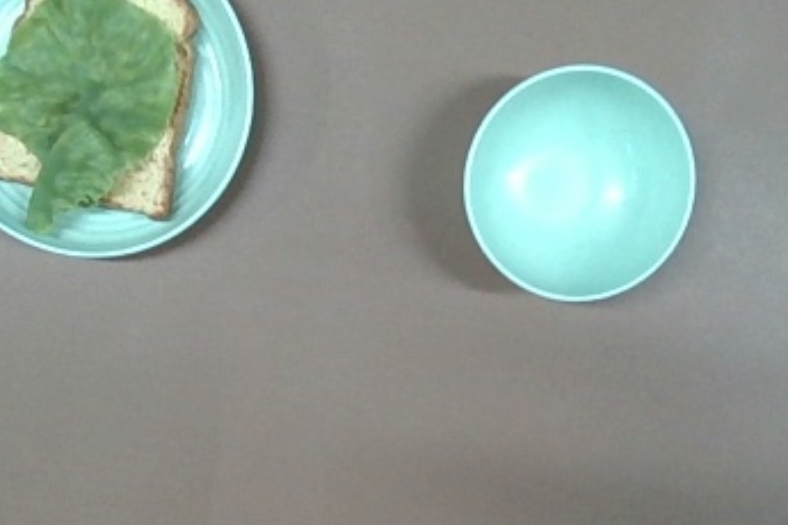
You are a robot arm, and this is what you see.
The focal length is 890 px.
Would you mind estimating how wide the green bowl located at (579, 167) is? (in centimeters) Roughly is fine.
Answer:
About 14 centimetres across.
distance from camera to the green bowl located at (579, 167)? (in centimeters) Roughly is fine.
Answer:
Roughly 56 centimetres.
